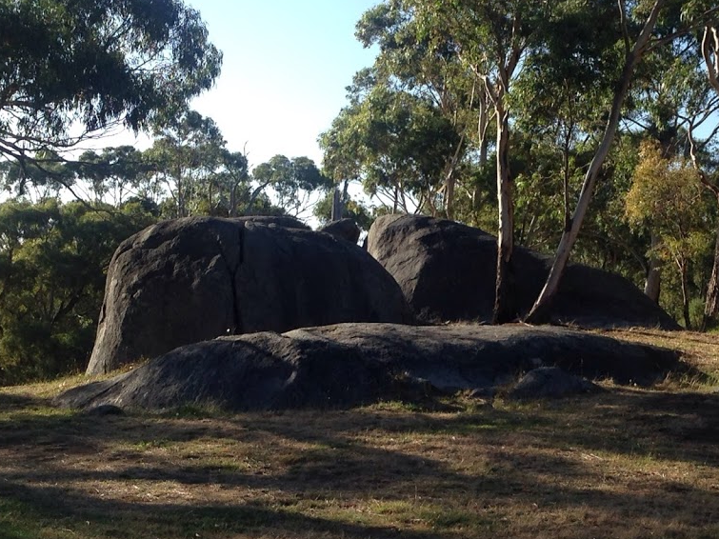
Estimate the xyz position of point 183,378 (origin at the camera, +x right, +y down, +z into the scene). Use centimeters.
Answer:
(-228, 141, 1298)

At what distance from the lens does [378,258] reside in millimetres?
23998

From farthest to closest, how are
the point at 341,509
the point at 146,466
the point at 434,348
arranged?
1. the point at 434,348
2. the point at 146,466
3. the point at 341,509

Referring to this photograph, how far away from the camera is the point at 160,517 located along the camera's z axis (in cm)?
767

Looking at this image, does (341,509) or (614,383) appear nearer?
(341,509)

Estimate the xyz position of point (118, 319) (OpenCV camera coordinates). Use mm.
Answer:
(-4073, 851, 17039)

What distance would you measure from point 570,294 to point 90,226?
15.0 metres

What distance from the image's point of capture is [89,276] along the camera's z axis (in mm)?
30442

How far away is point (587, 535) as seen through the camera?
716 cm

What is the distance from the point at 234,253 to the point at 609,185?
17970 mm

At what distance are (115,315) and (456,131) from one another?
18.6 metres

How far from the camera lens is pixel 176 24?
67.0 ft

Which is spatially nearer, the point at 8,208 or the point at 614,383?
the point at 614,383

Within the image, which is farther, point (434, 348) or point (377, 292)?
point (377, 292)

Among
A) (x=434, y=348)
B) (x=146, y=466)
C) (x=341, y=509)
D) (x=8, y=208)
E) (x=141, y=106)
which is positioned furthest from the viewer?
(x=8, y=208)

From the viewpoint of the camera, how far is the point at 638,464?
9387 mm

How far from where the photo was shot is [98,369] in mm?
16785

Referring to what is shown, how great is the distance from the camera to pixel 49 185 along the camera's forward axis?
2599 cm

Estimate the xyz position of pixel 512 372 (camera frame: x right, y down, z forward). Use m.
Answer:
(2.06, 1.39, 13.27)

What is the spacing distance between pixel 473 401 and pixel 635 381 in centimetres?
280

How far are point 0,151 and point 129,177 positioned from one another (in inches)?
533

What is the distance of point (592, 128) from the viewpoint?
22.0m

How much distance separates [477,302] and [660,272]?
514 inches
